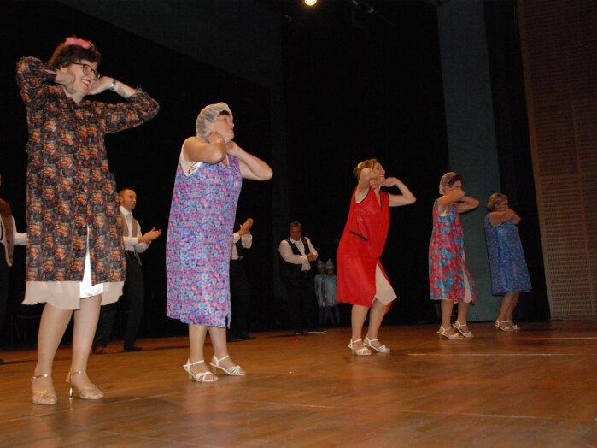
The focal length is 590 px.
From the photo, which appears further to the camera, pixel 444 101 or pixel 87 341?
pixel 444 101

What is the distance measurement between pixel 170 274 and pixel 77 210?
0.72 m

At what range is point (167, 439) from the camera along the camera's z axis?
1.63m

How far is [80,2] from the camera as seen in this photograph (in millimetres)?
8078

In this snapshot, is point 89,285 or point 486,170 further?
point 486,170

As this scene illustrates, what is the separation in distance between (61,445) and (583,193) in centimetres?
840

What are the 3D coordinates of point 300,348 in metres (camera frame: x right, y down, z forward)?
(0.02, 1.07, 5.12)

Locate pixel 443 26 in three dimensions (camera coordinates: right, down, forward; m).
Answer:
(2.48, -3.35, 10.09)

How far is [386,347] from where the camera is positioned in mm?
4492

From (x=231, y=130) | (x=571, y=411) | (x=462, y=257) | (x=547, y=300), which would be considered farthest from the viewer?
(x=547, y=300)

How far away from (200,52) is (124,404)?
8.65 meters

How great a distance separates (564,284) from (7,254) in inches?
282

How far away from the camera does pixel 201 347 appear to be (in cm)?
296

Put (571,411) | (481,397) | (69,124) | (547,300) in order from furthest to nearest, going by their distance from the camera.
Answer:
(547,300), (69,124), (481,397), (571,411)

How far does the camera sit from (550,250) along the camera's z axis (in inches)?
338

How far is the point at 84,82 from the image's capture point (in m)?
2.47

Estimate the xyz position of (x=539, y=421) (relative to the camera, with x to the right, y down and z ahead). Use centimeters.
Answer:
(66, 54, 162)

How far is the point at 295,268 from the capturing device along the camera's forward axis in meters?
8.37

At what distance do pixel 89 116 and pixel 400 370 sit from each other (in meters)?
1.90

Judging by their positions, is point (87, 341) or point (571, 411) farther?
point (87, 341)

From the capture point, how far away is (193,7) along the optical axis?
9758mm

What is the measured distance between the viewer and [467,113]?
9.75m

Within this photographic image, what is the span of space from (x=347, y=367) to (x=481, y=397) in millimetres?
1303
